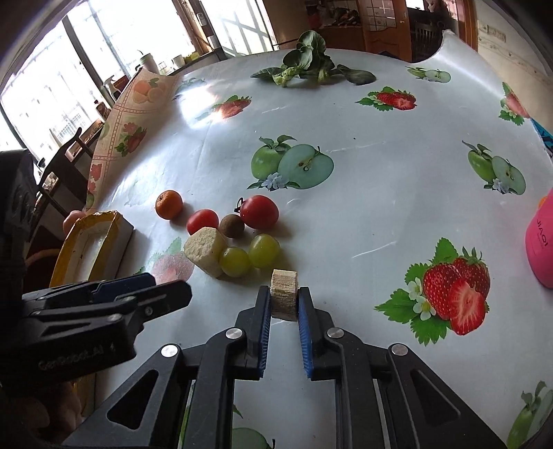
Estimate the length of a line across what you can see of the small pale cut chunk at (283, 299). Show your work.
True span ≈ 3.0 cm
Endpoints: (283, 320), (284, 270)
Span in the image = √((284 - 283)² + (320 - 270)²) = 50 px
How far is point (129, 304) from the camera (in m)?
0.076
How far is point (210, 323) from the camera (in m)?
0.155
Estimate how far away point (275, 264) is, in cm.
16.7
